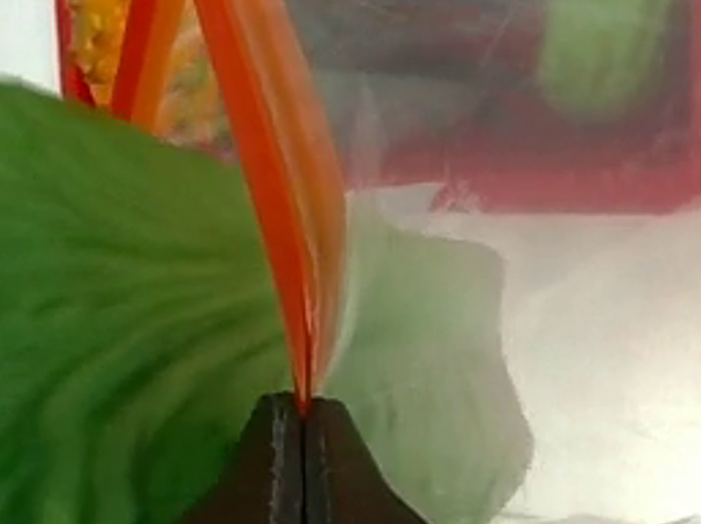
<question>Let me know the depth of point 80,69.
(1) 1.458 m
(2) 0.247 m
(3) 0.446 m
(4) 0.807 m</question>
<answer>3</answer>
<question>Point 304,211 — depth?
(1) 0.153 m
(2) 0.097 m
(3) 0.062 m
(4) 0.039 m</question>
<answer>1</answer>
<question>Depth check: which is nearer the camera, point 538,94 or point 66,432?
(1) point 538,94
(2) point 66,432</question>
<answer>2</answer>
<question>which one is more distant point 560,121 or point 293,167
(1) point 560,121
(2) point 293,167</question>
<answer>1</answer>
